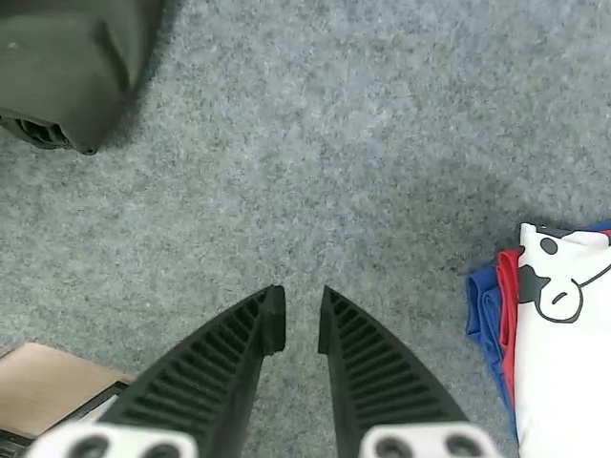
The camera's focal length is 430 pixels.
Point (454, 94) has a depth from the camera of 27 cm.
In camera coordinates, the dark shirt near (67, 57) has a depth of 21 cm.
The straight-line distance between the dark shirt near (67, 57) and point (333, 177) is 15 cm.
The scene depth at point (503, 119) is 28 cm.
Between point (454, 94) and point (567, 325), the distance is 15 cm.
